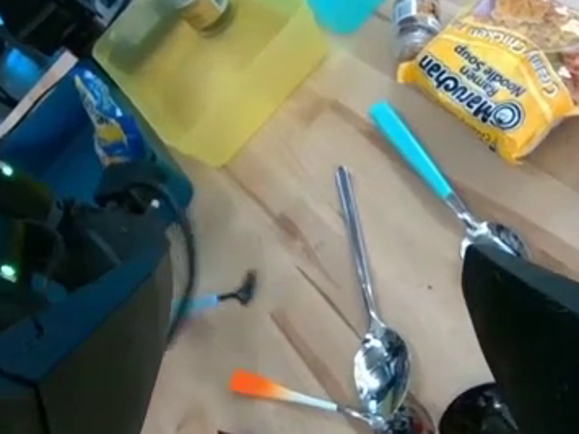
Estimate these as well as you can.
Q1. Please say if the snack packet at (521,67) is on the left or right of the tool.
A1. Right, no doubt.

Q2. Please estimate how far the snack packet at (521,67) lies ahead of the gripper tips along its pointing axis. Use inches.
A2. About 10.9 inches, forward only.

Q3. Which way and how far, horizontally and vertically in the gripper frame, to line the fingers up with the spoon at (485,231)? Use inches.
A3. Move 5.1 inches right and 4.0 inches down.

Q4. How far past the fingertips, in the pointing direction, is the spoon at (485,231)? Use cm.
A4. That'd be 23.1 centimeters.

